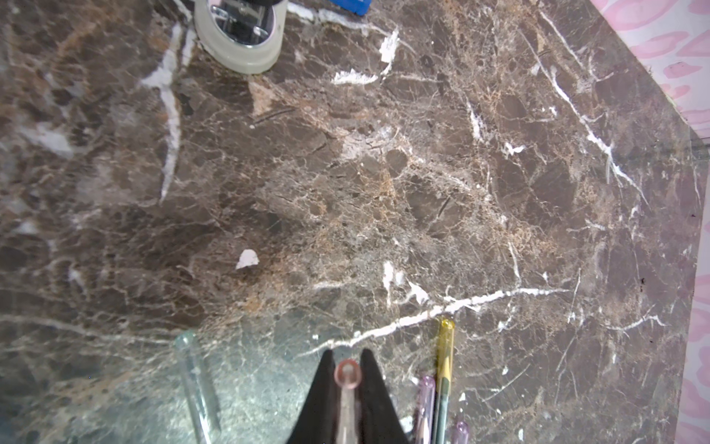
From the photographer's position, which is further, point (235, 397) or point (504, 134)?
point (504, 134)

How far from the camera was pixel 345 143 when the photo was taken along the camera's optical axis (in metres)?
0.144

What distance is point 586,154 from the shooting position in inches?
10.28

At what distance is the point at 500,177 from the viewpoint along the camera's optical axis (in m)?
0.204

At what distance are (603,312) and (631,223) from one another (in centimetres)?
11.8

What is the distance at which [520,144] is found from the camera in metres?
0.213

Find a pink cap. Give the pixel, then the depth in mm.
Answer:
(347, 375), 78 mm

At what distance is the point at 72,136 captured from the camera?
9.5 centimetres

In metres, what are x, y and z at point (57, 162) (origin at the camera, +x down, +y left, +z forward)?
(-0.021, 0.109, 0.094)

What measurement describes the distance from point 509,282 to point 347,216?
6.42 inches

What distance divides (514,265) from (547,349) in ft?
0.324

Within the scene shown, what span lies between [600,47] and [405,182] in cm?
29.7

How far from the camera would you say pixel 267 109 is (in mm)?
125

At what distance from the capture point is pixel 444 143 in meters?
0.176

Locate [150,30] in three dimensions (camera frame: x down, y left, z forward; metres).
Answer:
(-0.075, 0.082, 0.104)

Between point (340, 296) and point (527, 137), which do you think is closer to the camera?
point (340, 296)

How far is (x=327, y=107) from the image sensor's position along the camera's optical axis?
13.9 centimetres

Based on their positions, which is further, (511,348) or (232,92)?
(511,348)
